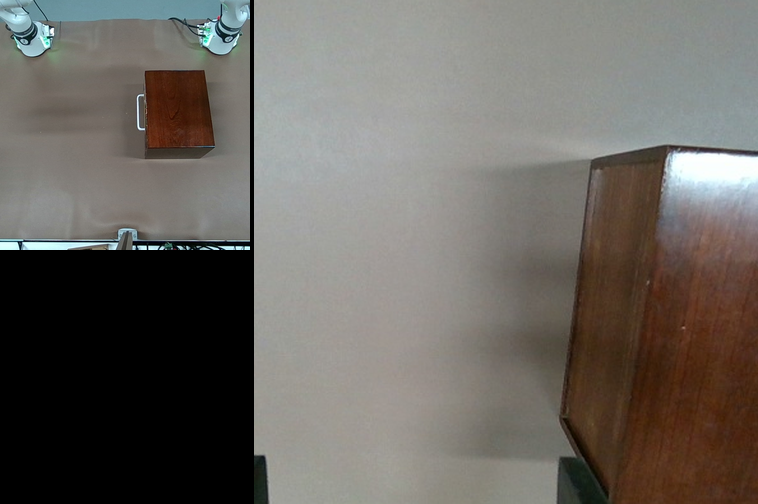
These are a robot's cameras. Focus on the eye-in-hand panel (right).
- sideways move to the box near (720,355): Right: 256 mm
